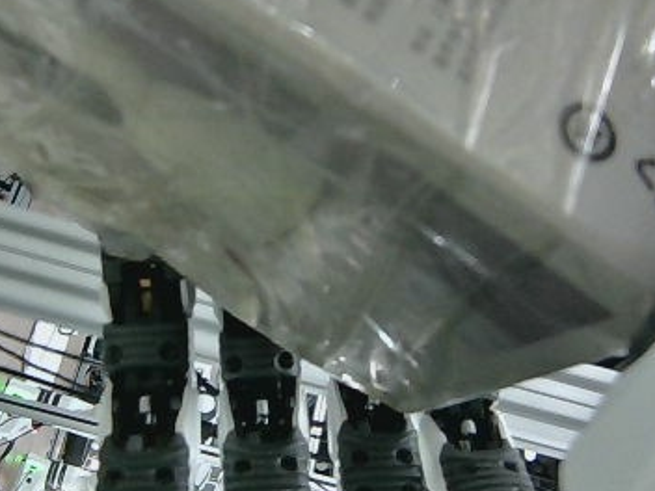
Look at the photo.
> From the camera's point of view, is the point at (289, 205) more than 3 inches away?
yes
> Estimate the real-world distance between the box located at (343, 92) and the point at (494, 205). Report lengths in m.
0.021 metres
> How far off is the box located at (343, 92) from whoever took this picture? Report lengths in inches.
3.8 inches
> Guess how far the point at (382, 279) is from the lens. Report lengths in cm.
12.8 centimetres
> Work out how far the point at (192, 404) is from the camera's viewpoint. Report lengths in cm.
18.2 centimetres
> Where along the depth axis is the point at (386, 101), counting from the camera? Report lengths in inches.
3.8 inches
